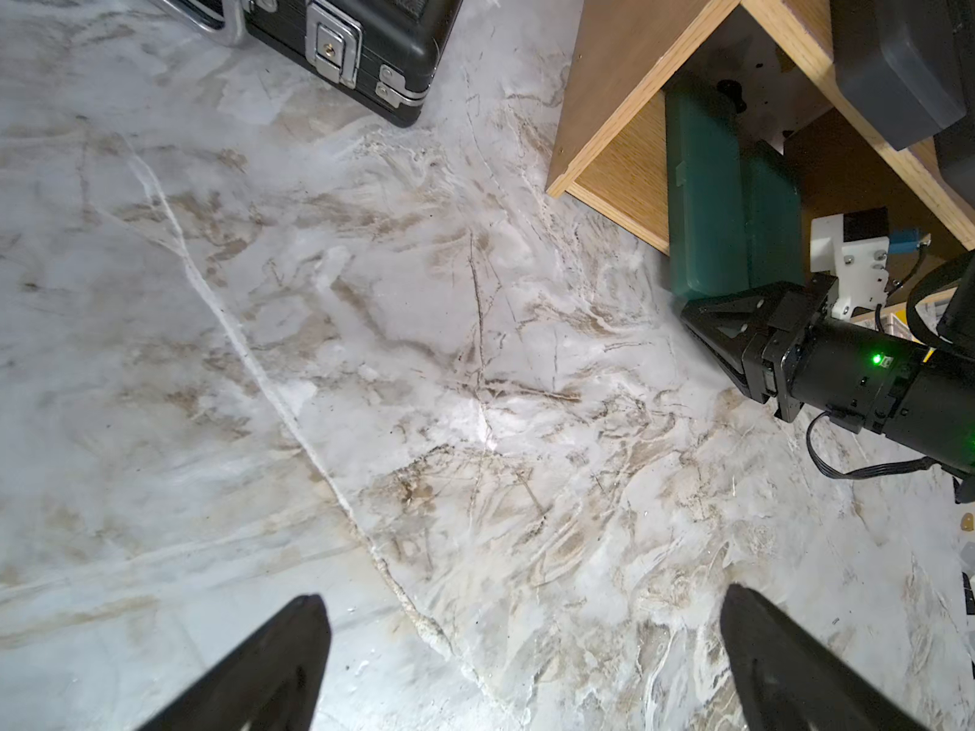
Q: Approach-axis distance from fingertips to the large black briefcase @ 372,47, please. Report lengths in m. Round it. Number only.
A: 0.22
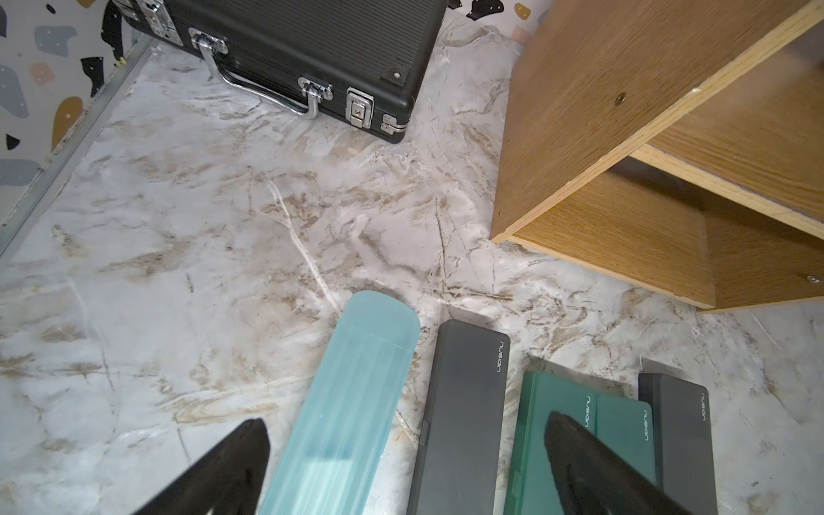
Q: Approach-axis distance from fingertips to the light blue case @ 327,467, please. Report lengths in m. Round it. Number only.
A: 0.08
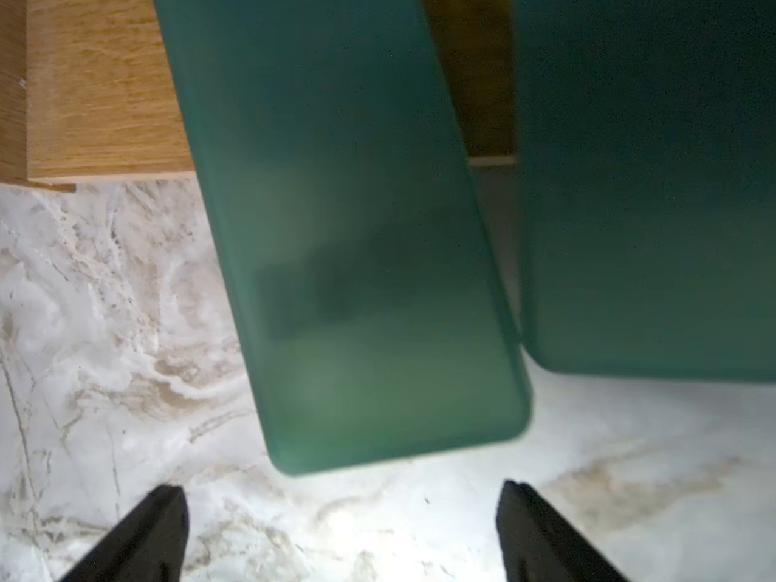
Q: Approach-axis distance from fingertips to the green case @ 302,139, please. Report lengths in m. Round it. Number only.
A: 0.04
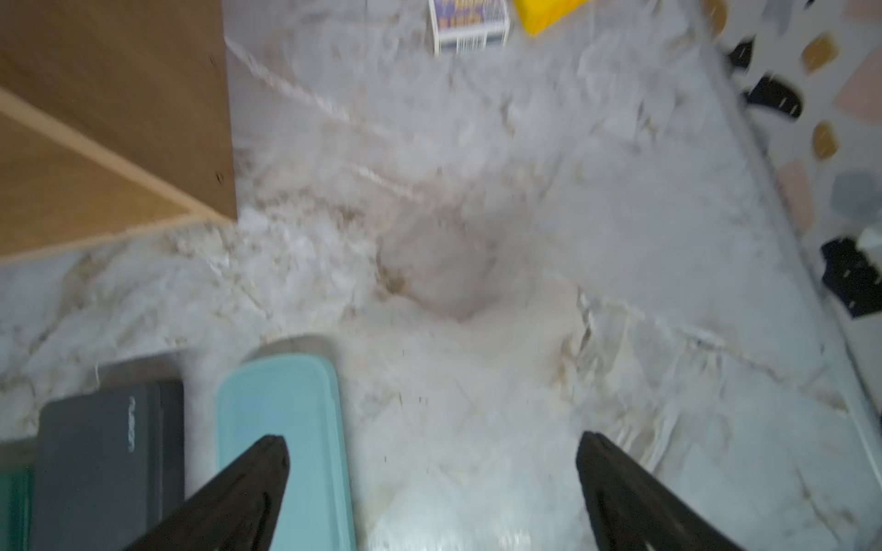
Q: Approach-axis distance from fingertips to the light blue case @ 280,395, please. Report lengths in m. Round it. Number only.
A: 0.08
